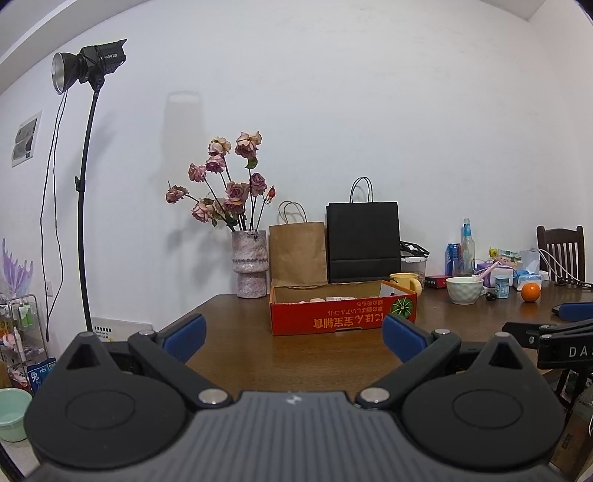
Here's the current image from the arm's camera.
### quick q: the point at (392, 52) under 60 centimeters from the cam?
no

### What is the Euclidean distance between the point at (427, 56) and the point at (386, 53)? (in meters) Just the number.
0.218

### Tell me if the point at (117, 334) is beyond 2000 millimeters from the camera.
no

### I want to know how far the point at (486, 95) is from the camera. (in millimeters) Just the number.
978

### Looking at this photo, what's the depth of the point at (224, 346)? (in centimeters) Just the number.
49.7

